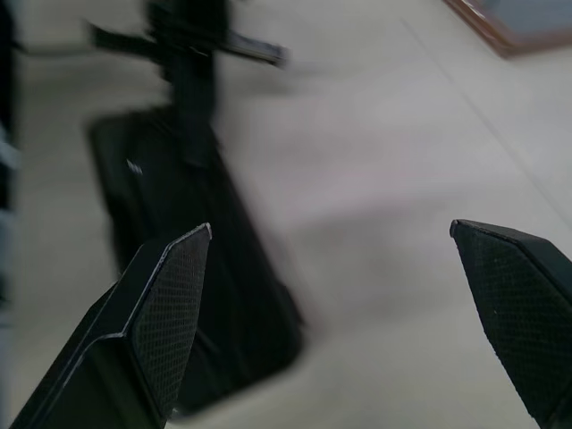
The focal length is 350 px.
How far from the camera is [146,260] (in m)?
0.072

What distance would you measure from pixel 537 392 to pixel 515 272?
23mm

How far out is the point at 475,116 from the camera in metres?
0.329

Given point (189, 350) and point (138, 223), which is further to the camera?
point (138, 223)

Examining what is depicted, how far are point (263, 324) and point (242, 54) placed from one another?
20.3cm

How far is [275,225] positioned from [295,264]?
0.032m

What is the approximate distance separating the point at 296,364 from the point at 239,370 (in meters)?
0.032

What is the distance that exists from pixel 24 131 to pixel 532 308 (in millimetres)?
339

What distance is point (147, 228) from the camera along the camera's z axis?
0.719ft

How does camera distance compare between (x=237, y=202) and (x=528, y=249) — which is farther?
(x=237, y=202)

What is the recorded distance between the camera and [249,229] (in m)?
0.235

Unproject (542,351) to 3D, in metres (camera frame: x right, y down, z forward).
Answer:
(0.050, 0.026, 0.066)

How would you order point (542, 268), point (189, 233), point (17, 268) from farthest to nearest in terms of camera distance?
point (17, 268) → point (189, 233) → point (542, 268)

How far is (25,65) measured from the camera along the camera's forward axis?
0.312 meters

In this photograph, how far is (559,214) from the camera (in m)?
0.271

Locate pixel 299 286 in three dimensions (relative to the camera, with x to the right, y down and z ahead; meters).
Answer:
(0.011, 0.047, 0.225)

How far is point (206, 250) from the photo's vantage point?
10.1 centimetres

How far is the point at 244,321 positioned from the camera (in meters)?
0.201

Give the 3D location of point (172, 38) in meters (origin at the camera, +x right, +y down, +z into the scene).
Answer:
(-0.075, -0.118, 0.235)

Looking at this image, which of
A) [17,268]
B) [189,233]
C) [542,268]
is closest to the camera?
[542,268]

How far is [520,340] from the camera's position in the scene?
7.2 cm

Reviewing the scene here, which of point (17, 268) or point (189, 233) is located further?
point (17, 268)
